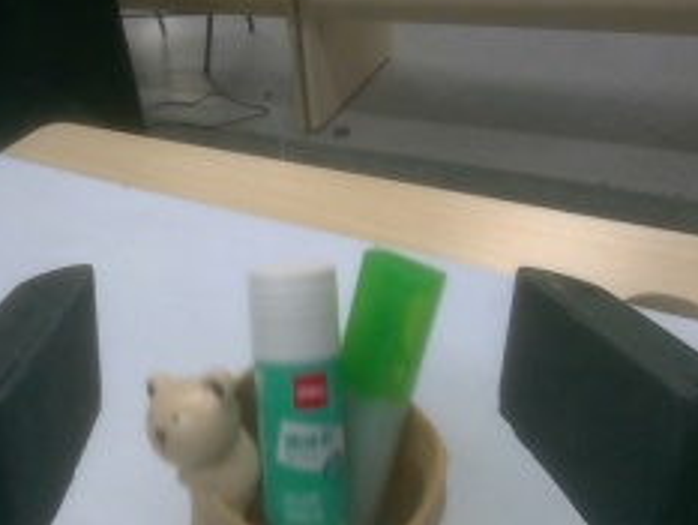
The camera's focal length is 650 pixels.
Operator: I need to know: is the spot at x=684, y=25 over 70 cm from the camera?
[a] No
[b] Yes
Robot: [b] Yes
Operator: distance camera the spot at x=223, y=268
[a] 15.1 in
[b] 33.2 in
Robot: [a] 15.1 in
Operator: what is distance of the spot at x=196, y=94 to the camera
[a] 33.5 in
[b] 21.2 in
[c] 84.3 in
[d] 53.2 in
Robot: [c] 84.3 in
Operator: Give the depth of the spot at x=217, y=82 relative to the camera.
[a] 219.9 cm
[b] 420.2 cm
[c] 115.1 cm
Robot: [a] 219.9 cm
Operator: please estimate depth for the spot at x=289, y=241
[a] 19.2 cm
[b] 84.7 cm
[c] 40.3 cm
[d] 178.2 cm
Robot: [c] 40.3 cm
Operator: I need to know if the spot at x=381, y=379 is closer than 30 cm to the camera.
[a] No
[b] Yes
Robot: [b] Yes
